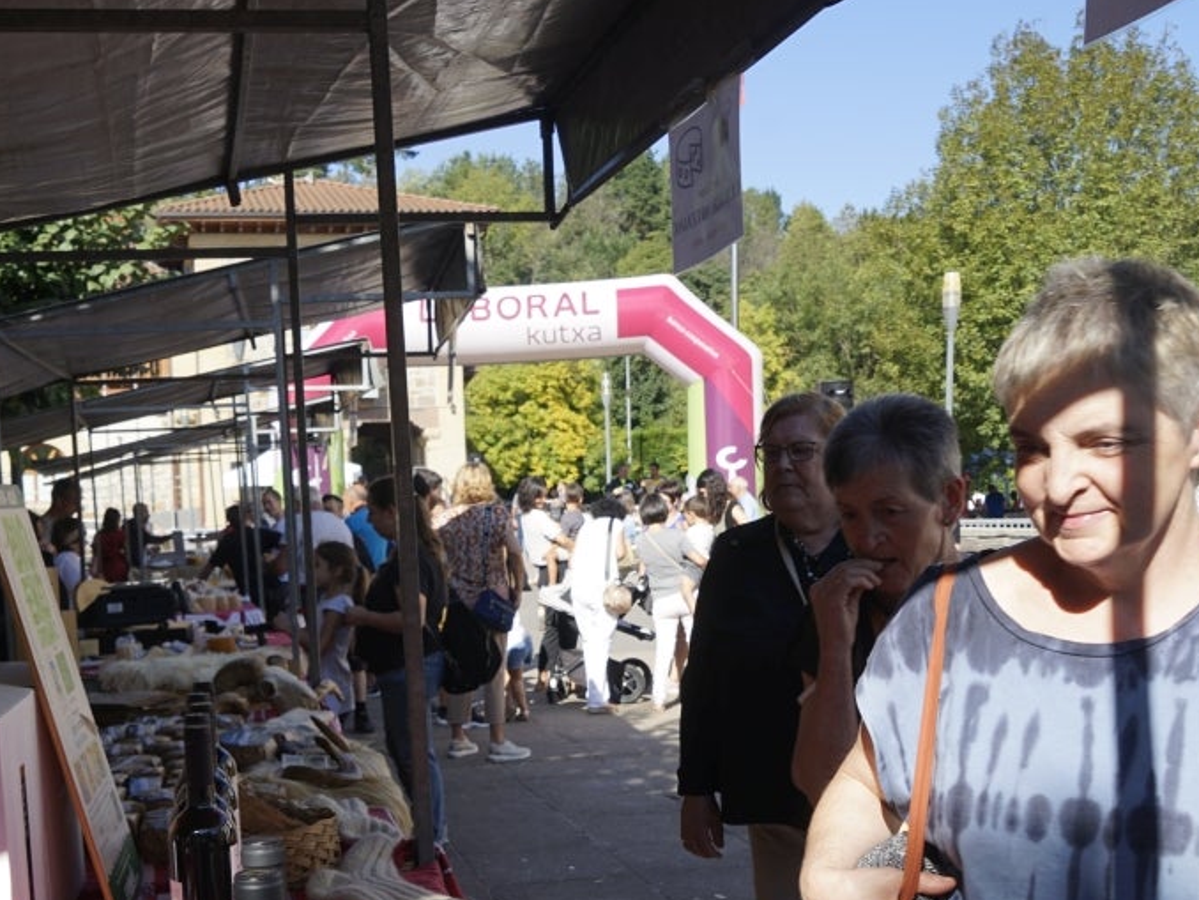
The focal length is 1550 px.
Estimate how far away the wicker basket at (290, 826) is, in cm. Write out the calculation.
Endpoints: (292, 781), (292, 887)
Real size ≈ 21.4 cm
Size in the image = 887 - 781 = 106 px
Depth = focal length · real size / size in the image = 1550 · 21.4 / 106 = 312.9 cm
